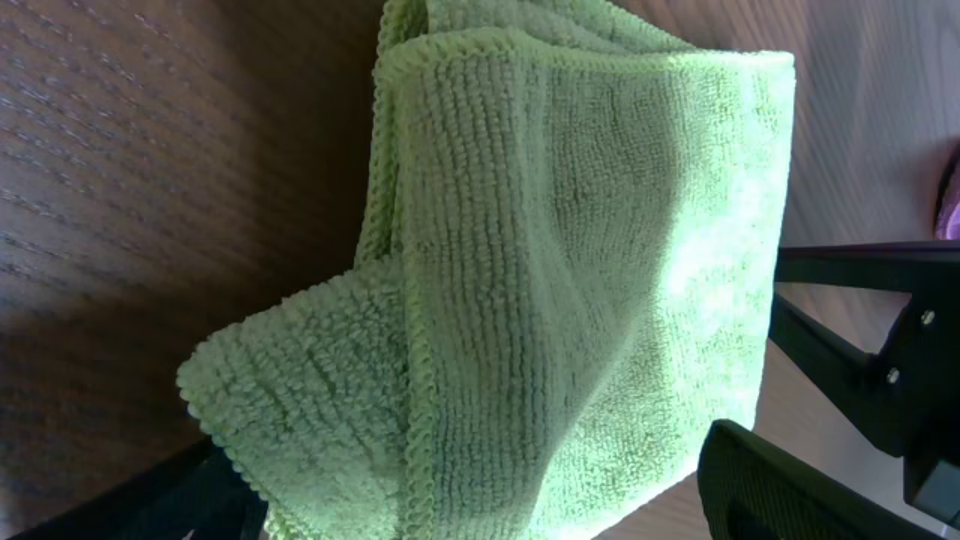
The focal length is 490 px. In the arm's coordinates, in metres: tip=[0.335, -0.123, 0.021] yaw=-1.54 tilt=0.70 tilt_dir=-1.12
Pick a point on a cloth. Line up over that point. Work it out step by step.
Cloth: at (474, 395)
Going straight down, the gripper lands at: (478, 443)
Gap right in the picture ~ -0.003 m
Gap up in the picture ~ 0.012 m
Picture right, in the arm's axes = (cos(yaw), sin(yaw)) = (cos(-1.54), sin(-1.54)) = (0.031, -1.000)
Picture up, in the arm's axes = (-sin(yaw), cos(yaw)) = (1.000, 0.031)
Move = gap right * picture right + gap up * picture up = -0.003 * (0.031, -1.000) + 0.012 * (1.000, 0.031) = (0.012, 0.003) m
Goal = tip + move = (0.335, -0.123) + (0.012, 0.003) = (0.347, -0.120) m
Length of the move = sqrt(0.012**2 + 0.003**2) = 0.012 m
Lined up before moving (within 0.02 m)? 0.012 < 0.02, so yes
